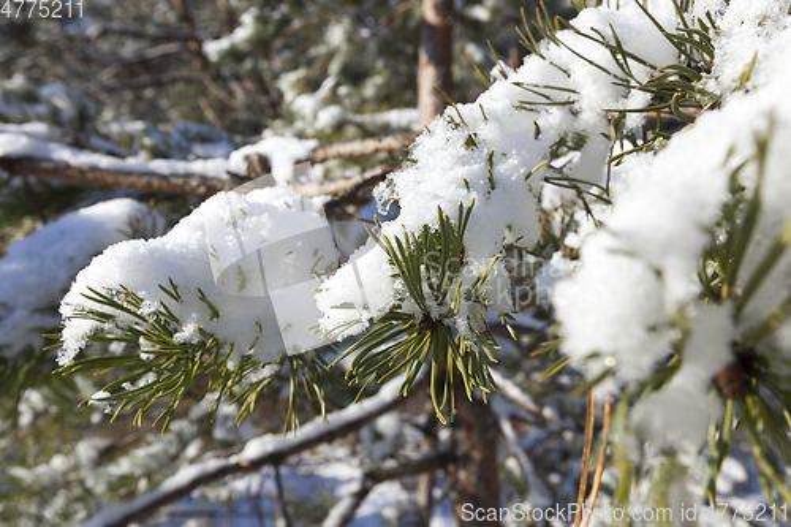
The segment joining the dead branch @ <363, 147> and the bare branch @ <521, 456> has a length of 0.63 m.
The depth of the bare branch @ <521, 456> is 0.88 m.
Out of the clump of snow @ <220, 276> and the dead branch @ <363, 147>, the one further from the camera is the dead branch.
